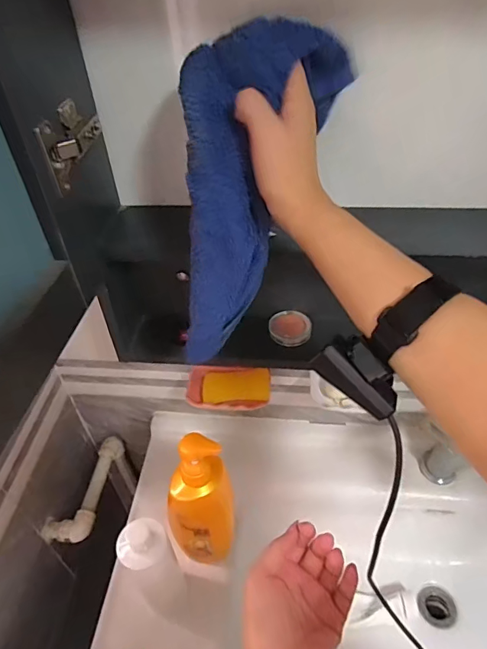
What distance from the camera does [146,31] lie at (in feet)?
1.43

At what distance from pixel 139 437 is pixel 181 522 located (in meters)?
0.38

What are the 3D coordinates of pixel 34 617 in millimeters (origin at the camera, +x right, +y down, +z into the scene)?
(-347, 487, 731)

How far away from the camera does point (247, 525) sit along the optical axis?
2.497 ft

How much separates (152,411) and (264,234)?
1.752 feet

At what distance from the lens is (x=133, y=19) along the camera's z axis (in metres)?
0.43

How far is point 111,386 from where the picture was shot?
772 millimetres

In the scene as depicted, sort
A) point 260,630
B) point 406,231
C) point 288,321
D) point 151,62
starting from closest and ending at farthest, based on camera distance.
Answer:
point 260,630, point 151,62, point 406,231, point 288,321

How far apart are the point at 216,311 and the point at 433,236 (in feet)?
1.03

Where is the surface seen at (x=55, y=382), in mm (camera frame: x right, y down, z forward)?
(-326, 100, 764)

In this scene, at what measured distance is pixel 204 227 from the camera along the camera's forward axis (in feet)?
1.14

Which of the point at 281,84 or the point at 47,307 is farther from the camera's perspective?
the point at 47,307

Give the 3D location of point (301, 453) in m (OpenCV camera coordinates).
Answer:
(0.104, 0.232, 0.790)

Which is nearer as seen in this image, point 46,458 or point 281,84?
point 281,84

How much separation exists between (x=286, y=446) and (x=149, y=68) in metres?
0.61

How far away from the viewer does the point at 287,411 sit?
0.79 m

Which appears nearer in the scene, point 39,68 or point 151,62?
point 39,68

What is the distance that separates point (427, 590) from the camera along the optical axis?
74.1cm

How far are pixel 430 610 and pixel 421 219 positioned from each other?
638 millimetres

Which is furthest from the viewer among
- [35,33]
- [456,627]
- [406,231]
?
[456,627]

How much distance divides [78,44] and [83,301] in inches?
9.77

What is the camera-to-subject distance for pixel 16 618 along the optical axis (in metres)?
0.68

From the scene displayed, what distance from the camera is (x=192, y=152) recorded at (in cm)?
34.1
